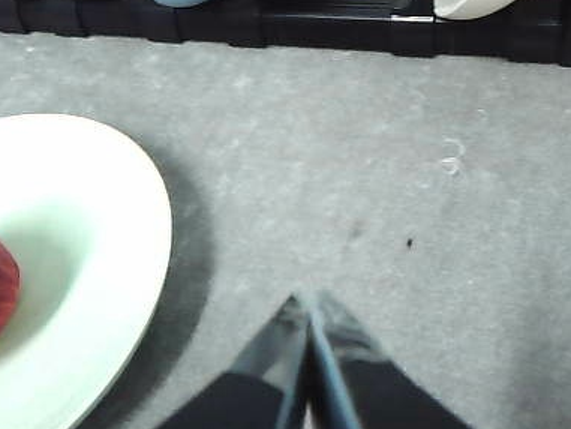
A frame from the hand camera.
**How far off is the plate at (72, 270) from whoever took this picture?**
31.8 cm

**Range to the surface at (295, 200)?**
32.0 cm

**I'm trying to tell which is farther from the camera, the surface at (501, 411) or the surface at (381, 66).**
the surface at (381, 66)

